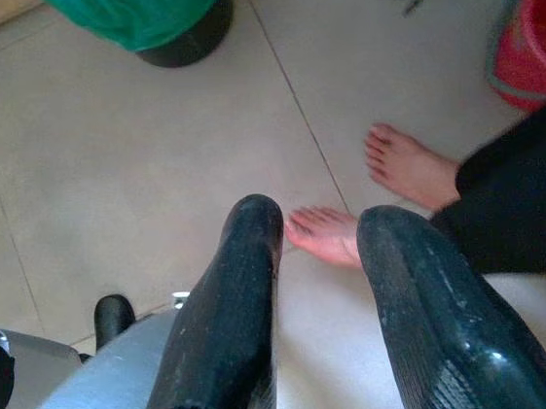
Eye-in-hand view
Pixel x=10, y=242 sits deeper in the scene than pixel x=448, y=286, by 65.1 centimeters.
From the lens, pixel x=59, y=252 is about 69.9 centimeters away.
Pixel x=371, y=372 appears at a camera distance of 61.4 centimeters.
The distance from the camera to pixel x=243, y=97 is 69.1 centimeters.
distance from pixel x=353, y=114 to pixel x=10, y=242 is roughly 66.1 centimeters
